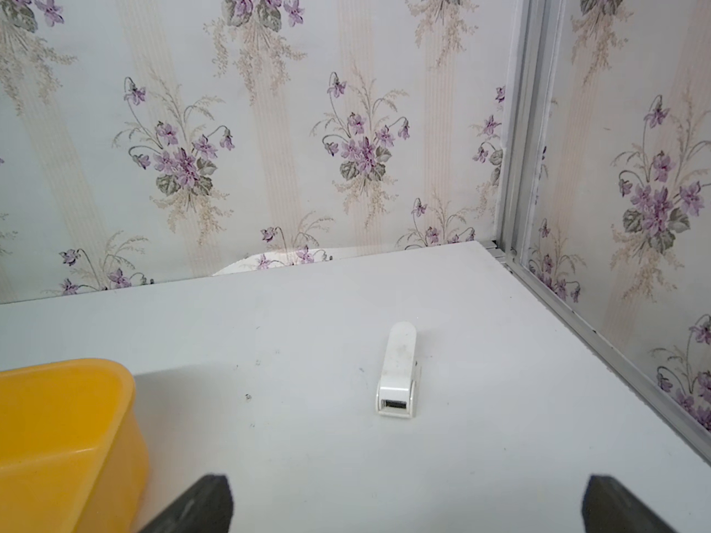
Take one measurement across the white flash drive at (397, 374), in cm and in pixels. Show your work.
Physical size ~ 6.9 cm
Edge pixels: (393, 416), (404, 322)
Size in the image = sqrt((404 - 393)**2 + (416 - 322)**2) = 95 px
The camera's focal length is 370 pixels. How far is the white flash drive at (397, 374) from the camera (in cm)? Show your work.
Distance = focal length * physical size / size in the image = 370 * 6.9 / 95 = 26.9 cm
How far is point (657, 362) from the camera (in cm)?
37.0
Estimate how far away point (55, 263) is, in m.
0.464
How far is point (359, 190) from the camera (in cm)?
52.2
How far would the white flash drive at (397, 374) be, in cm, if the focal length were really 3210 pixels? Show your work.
Distance = focal length * physical size / size in the image = 3210 * 6.9 / 95 = 233.1 cm
